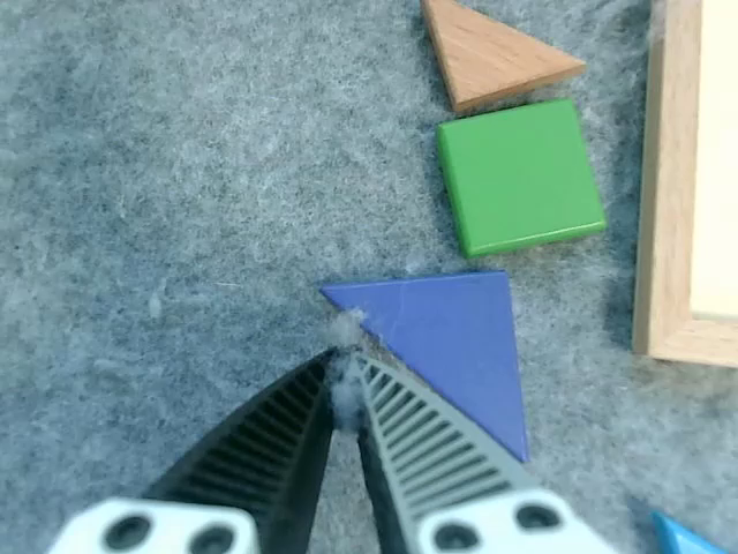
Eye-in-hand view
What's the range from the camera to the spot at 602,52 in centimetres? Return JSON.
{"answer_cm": 14.0}

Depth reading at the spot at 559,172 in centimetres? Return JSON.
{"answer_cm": 12.9}

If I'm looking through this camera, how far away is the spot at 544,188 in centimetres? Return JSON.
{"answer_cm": 12.9}

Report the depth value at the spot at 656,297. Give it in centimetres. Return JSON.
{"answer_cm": 12.3}

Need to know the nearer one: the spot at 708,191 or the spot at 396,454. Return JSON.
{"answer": "spot at 396,454"}

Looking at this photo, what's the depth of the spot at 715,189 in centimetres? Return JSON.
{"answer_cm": 13.2}

